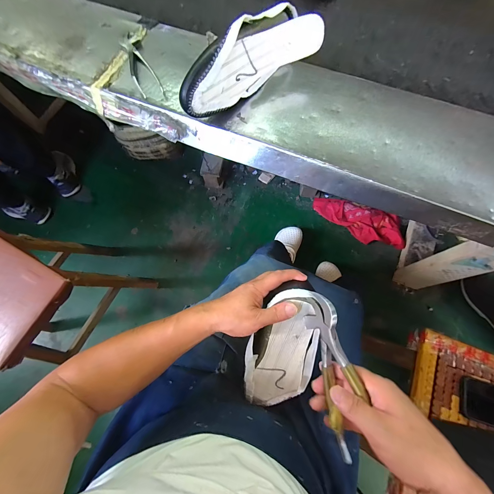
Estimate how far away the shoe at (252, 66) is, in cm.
44.2
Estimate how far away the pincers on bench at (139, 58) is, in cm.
52.6
